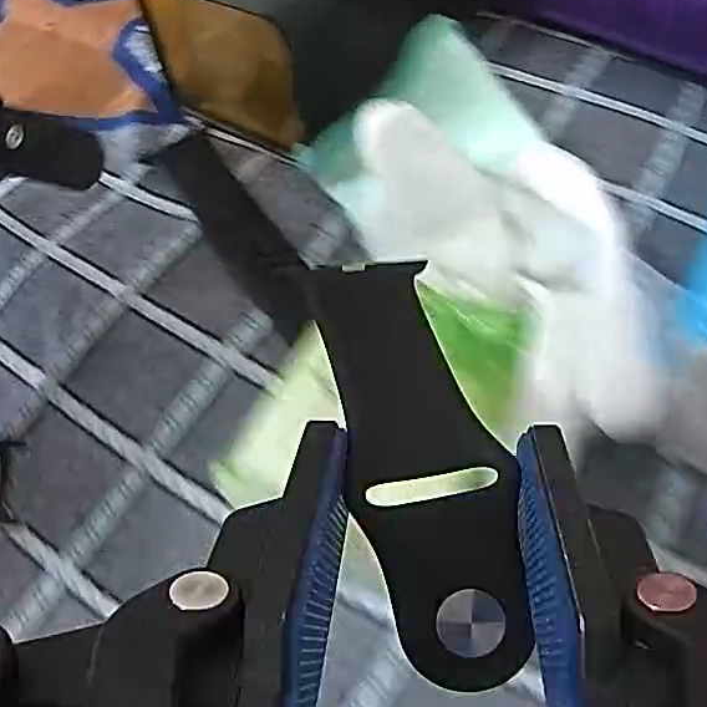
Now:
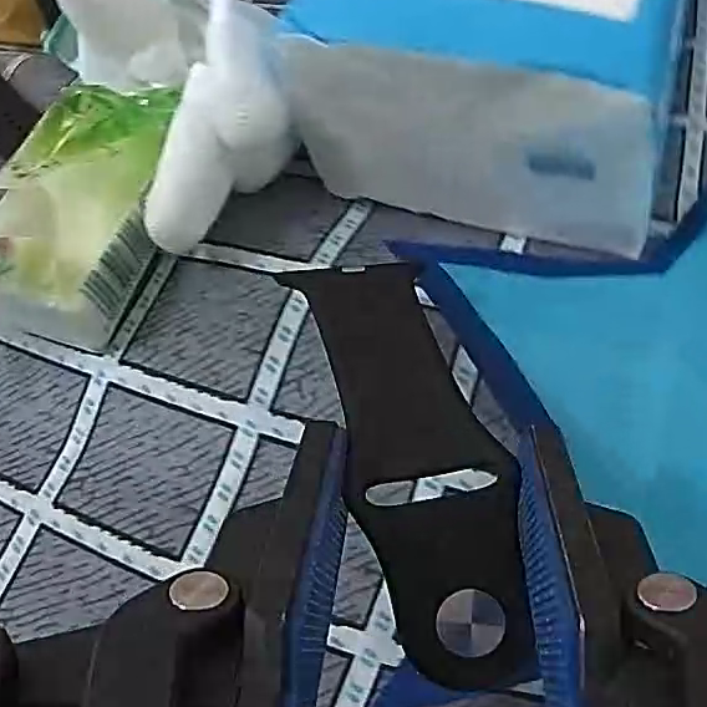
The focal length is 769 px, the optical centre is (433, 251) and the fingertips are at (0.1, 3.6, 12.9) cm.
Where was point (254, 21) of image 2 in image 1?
[654, 301]
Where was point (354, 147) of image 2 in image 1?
out of view
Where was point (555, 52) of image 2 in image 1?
out of view
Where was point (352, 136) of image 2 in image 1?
out of view
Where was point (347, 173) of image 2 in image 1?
[688, 448]
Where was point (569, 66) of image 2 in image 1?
out of view
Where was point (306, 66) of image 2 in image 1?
out of view
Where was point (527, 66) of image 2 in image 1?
out of view
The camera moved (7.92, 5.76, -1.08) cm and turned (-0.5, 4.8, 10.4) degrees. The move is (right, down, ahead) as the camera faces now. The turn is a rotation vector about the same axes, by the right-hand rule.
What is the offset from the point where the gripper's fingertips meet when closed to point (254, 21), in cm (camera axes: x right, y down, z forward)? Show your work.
Same point in image 1: (654, 301)
Lens distortion: significant, but it mostly cancels in the depth
Without the rotation = (654, 301) rotated by (0.5, -4.8, -10.4) degrees = (591, 259)
Shift in x = 591 - 254 = 337 px
Pixels from centre = 591 - 433 = 158 px
Depth = (focal length * move right - pixels from centre * move ahead) / shift = (769 * 7.92 - 158 * (-1.08)) / 337 = (6090.48 - (-170.64)) / 337 = 6261.12 / 337 = 18.6 cm
Right of the camera ≈ -4.6 cm
Down from the camera ≈ -5.9 cm
From the fingertips = (right, down, depth) - fingertips = (-4.6, -5.9, 18.6) - (0.1, 3.6, 12.9) = (-4.7, -9.5, 5.7) cm
Between the fingers? no
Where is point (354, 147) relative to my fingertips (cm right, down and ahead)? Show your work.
Same point in image 1: out of view, so can't triangulate
Estimated depth ≈ 18.9 cm
Right of the camera = (x - centre x) * depth / focal length = (354 - 433) * 18.9 / 769 = -1.9 cm
Down from the camera = (y - centre y) * depth / focal length = (147 - 251) * 18.9 / 769 = -2.6 cm
From the fingertips = (right, down, depth) - fingertips = (-1.9, -2.6, 18.9) - (0.1, 3.6, 12.9) = (-2.0, -6.2, 6.0) cm
Between the fingers? no
